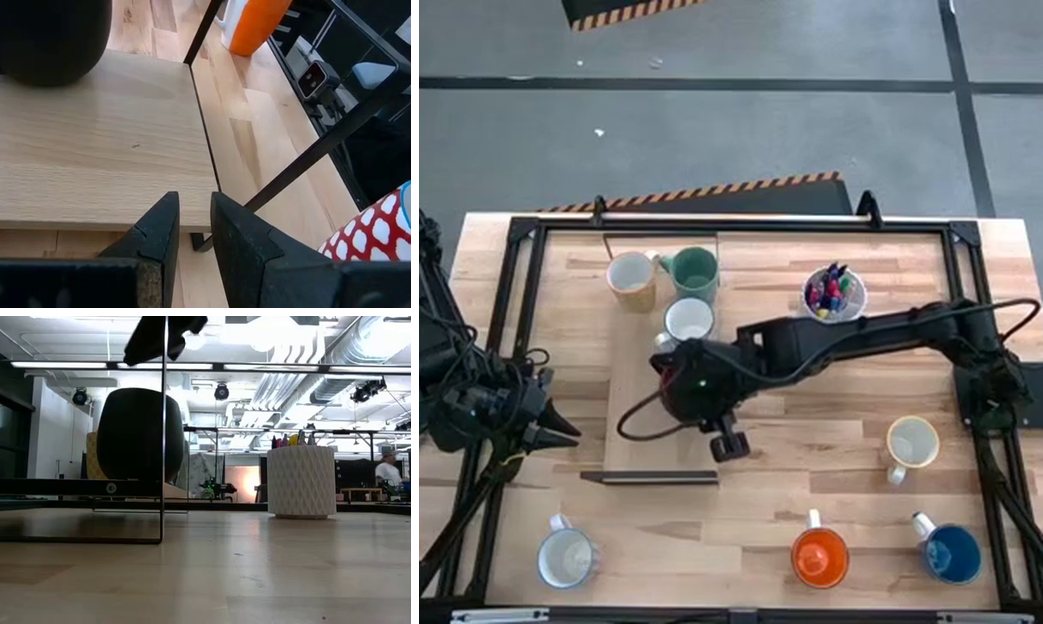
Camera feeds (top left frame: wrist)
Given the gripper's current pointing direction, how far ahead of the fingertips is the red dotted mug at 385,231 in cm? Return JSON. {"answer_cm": 4.5}
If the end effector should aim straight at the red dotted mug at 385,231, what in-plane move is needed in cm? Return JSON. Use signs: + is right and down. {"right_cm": 11.8, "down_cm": 4.4}
